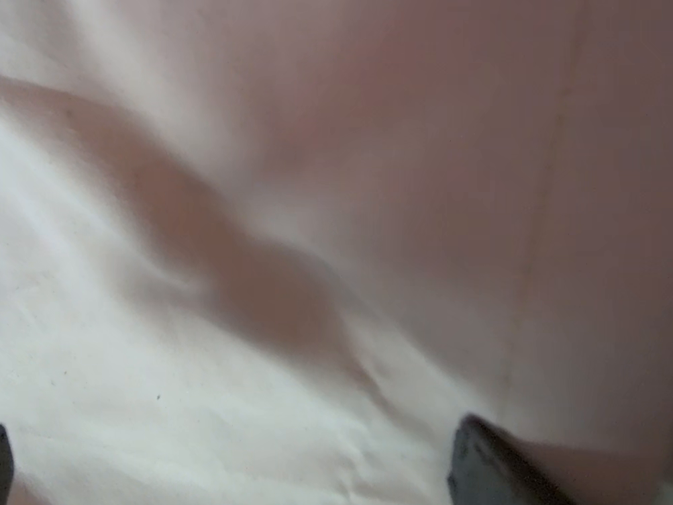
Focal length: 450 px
The surface at column 620, row 416 lies at a distance from the surface at column 357, row 360 of about 4.7 cm.
distance from the surface at column 396, row 322 to the surface at column 584, row 101 is roughly 5.4 cm
The camera is separated from the surface at column 620, row 416 by 10.2 cm.
Measured in 3D, the distance from the surface at column 72, row 11 to the surface at column 392, row 387 is 11.4 cm.
